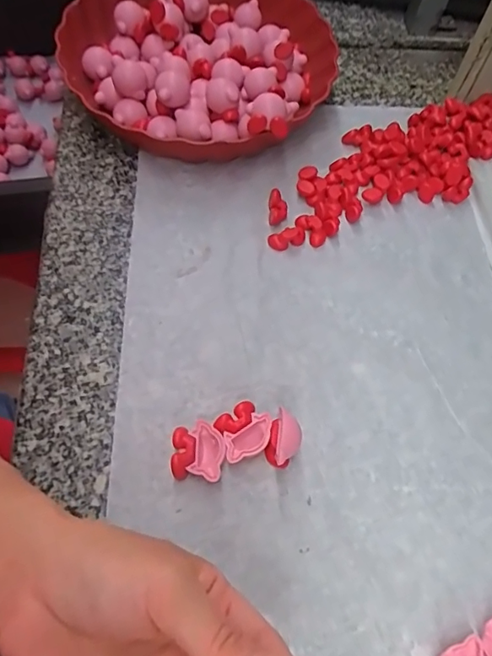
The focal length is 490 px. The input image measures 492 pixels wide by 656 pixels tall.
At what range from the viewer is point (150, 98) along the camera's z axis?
0.434m

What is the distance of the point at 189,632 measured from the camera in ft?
0.607

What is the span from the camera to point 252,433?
324 millimetres

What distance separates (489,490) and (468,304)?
141 mm

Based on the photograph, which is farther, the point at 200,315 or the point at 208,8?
the point at 208,8

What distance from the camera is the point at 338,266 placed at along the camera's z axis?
39.9 centimetres

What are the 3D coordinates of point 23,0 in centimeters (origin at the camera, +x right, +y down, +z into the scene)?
(-36.1, -53.2, 78.5)

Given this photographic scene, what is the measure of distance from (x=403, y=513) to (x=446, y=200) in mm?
275

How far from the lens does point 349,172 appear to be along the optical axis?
1.407 feet

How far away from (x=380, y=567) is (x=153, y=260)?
0.266 m

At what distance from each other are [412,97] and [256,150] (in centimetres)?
19.7

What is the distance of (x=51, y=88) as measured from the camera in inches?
30.54

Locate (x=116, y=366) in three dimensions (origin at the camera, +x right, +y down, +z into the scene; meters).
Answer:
(-0.091, 0.027, 0.348)

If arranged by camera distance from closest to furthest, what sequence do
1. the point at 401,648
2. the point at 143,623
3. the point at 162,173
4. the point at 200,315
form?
the point at 143,623, the point at 401,648, the point at 200,315, the point at 162,173

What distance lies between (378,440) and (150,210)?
0.839ft

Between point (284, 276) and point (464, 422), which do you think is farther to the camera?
point (284, 276)

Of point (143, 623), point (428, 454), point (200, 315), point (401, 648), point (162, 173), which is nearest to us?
point (143, 623)

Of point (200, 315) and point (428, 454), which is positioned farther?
point (200, 315)

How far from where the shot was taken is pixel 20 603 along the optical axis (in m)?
0.193

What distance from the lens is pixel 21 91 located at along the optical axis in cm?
78.1

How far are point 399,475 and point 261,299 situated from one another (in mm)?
159

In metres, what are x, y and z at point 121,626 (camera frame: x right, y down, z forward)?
(-0.046, 0.110, 0.187)

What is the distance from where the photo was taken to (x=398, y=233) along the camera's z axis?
41.7 centimetres
